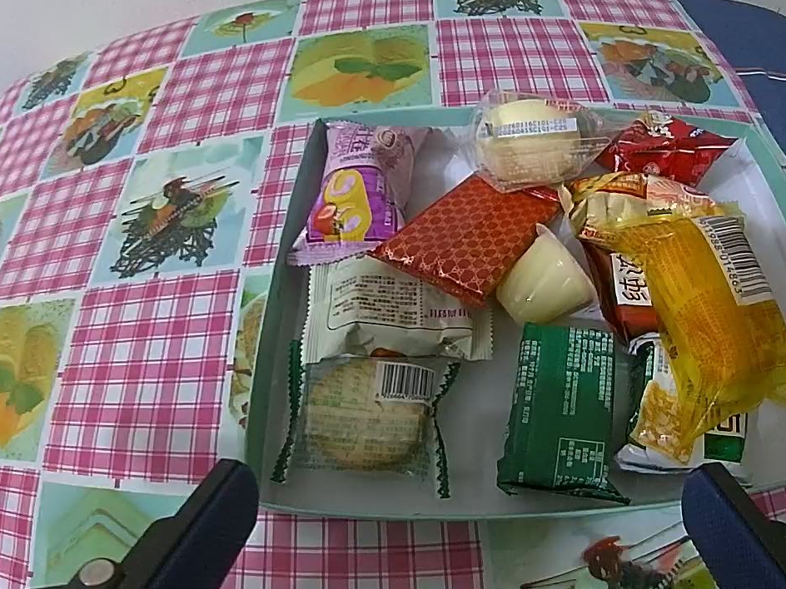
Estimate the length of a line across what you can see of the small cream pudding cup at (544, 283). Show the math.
True span ≈ 4.0 cm
Edges: (506, 312), (576, 260)
Span in pixels = sqrt((576 - 506)^2 + (312 - 260)^2) = 87 px
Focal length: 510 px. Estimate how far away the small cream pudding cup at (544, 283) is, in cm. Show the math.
Depth = focal length * true span / span in pixels = 510 * 4.0 / 87 = 23.4 cm
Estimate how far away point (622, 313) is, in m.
0.23
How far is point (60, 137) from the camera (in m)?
0.35
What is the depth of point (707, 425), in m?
0.17
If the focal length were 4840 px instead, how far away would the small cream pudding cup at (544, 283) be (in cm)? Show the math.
Depth = focal length * true span / span in pixels = 4840 * 4.0 / 87 = 222.5 cm
